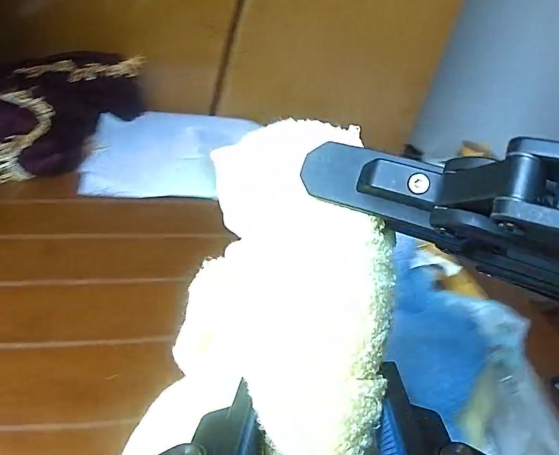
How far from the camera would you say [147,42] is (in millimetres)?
606

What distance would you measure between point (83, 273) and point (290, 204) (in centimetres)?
25.9

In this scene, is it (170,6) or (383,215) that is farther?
(170,6)

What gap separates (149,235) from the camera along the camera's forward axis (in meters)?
0.378

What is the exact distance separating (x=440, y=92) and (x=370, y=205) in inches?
64.00

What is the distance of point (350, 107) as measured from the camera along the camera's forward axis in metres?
0.791

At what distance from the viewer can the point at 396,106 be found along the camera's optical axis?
0.830 meters

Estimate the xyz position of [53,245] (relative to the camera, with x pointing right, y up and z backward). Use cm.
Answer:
(-19.7, -1.1, -32.8)

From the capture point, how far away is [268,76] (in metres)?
0.699

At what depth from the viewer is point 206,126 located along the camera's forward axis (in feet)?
2.104

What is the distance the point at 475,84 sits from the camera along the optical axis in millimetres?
1537

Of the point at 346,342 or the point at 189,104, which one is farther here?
the point at 189,104

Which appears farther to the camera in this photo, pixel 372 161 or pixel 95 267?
pixel 95 267

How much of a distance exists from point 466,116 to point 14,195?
1676mm

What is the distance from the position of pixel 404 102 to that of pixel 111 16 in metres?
0.588

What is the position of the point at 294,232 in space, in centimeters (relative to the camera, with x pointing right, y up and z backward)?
(0.4, -0.1, -10.8)

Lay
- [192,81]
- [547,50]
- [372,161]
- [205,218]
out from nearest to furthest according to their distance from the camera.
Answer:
[372,161] < [205,218] < [192,81] < [547,50]

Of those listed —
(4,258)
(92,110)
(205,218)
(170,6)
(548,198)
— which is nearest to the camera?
(548,198)

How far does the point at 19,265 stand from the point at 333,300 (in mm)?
298

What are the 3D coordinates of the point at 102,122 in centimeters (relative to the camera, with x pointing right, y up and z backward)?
(-25.2, 15.0, -54.7)

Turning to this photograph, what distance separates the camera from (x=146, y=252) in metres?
0.356

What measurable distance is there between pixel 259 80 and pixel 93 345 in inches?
22.04

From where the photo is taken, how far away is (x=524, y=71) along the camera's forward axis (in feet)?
5.145
